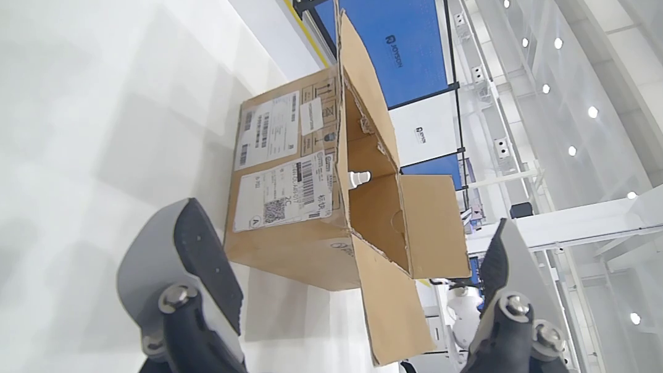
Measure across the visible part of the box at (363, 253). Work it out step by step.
Actual size ≈ 43.5 cm
Opposite edges: (260, 95), (426, 350)
Apparent size = √((426 - 260)² + (350 - 95)²) = 304 px
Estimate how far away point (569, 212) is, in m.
5.09
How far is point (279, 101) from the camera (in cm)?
40.1
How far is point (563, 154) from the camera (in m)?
5.84
